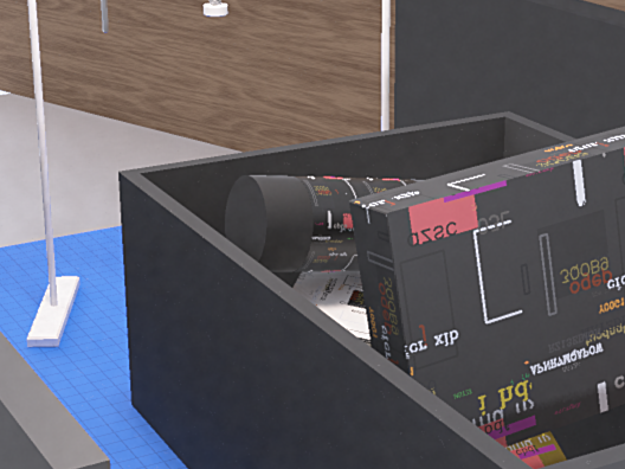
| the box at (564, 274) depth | 39.0 inches |
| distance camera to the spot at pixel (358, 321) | 44.2 inches |
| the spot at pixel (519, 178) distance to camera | 37.8 inches |
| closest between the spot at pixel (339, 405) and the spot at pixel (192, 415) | the spot at pixel (339, 405) |
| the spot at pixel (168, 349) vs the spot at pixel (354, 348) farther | the spot at pixel (168, 349) |
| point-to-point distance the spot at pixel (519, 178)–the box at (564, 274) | 3.1 inches |
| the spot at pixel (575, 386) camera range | 39.8 inches |
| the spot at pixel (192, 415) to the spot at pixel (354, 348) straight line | 12.2 inches |
